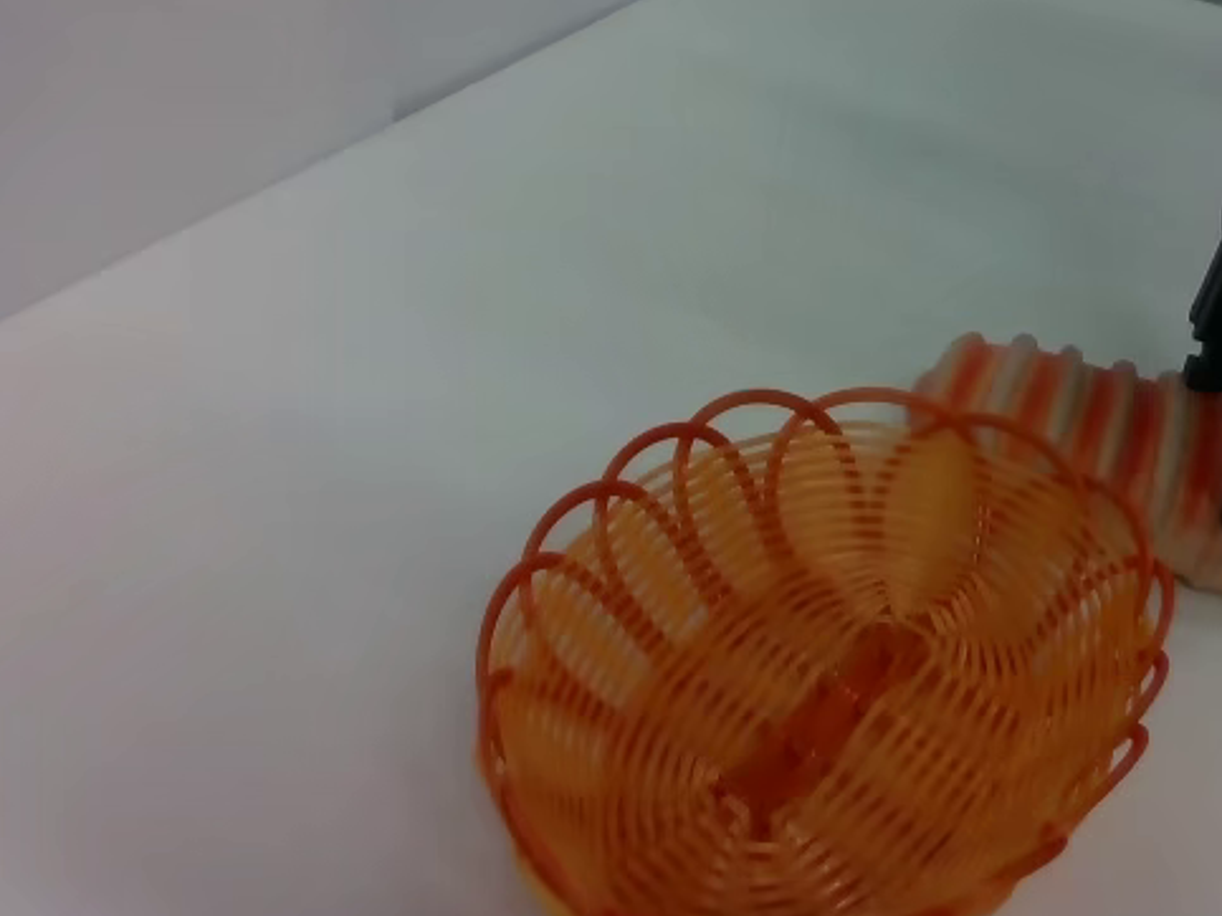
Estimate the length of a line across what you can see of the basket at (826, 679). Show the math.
Actual size ≈ 14.1 cm
Opposite edges: (479, 674), (1165, 674)
Size in pixels = 1165 - 479 = 686 px
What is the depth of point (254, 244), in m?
0.505
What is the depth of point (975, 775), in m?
0.332
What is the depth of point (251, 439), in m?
0.422
